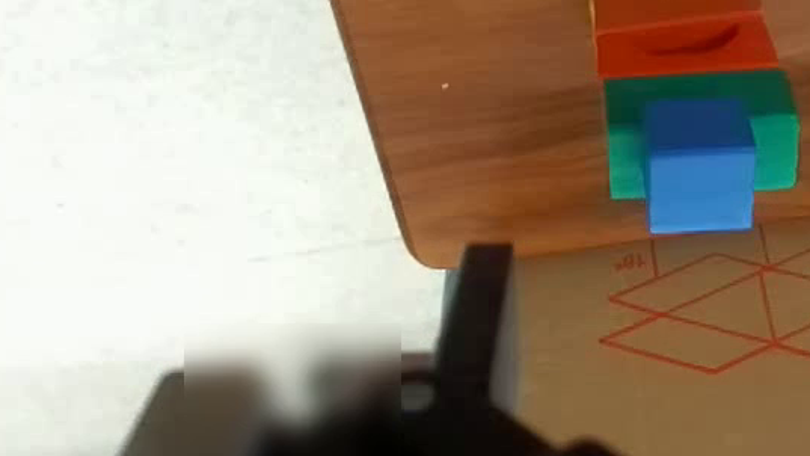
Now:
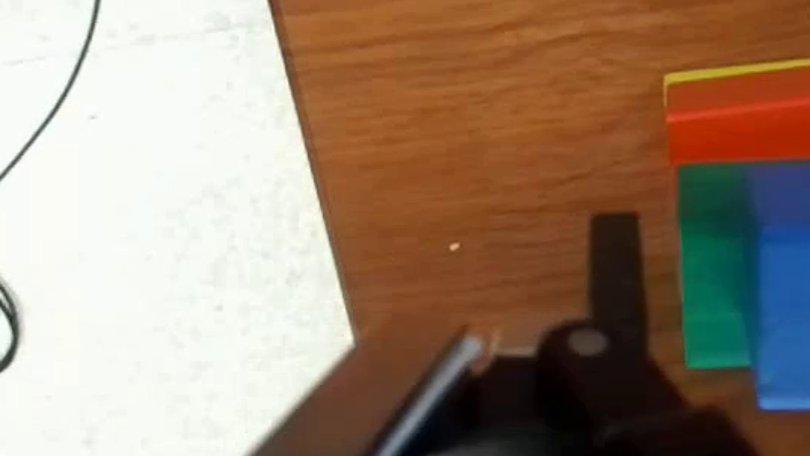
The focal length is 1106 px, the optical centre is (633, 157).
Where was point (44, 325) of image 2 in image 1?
[0, 63]
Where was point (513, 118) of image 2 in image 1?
[485, 2]
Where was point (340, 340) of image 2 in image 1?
[283, 72]
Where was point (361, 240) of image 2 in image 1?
[380, 82]
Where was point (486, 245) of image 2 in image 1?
[468, 84]
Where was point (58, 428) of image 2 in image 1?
[26, 154]
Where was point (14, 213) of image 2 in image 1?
out of view
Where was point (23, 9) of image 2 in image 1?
out of view
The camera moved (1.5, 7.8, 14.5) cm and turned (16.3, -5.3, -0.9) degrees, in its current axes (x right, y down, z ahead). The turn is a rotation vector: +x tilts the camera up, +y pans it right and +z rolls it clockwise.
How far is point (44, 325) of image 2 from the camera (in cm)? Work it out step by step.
In image 1: (0, 63)
Lens distortion: small
With the camera's turn undone = (0, 63) rotated by (-16.3, 5.3, 0.9) degrees = (121, 369)
Shift in x = 121 - 44 = 77 px
Pixels from centre = 121 - 633 = -512 px
Depth = (focal length × move right - pixels from centre × move ahead) / shift = (1106 × 1.5 - (-512) × 14.5) / 77 = (1659 - (-7424)) / 77 = 9083 / 77 = 118.0 cm
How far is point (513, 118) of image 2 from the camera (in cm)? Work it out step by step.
In image 1: (485, 2)
Lens distortion: small
With the camera's turn undone = (485, 2) rotated by (-16.3, 5.3, 0.9) degrees = (589, 317)
Shift in y = 317 - 118 = 199 px
Pixels from centre = 317 - 157 = 160 px
Depth = (focal length × move down - pixels from centre × move ahead) / shift = (1106 × 7.8 - 160 × 14.5) / 199 = (8626.8 - 2320) / 199 = 6306.8 / 199 = 31.7 cm
